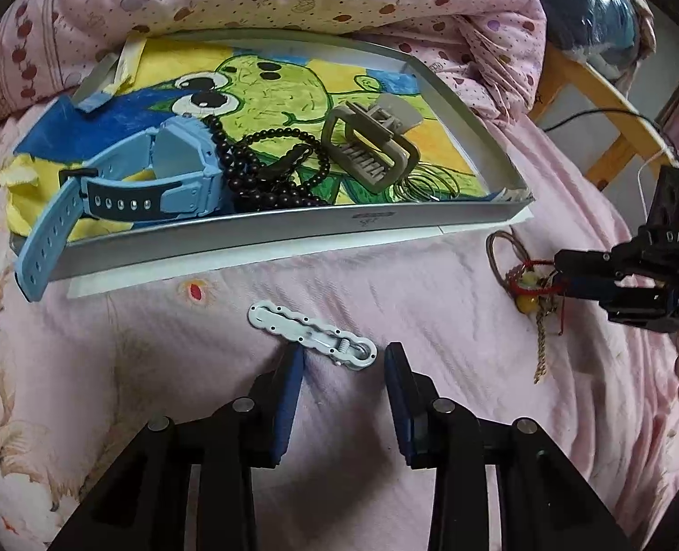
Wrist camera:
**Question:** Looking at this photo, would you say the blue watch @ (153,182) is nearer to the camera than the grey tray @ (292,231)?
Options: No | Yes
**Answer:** Yes

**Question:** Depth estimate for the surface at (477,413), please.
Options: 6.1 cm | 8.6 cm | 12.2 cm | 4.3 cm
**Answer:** 12.2 cm

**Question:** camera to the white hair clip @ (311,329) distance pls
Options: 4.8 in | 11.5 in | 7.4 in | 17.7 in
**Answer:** 4.8 in

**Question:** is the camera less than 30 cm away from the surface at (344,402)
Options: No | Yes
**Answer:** Yes

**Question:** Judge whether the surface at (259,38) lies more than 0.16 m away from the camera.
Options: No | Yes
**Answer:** Yes

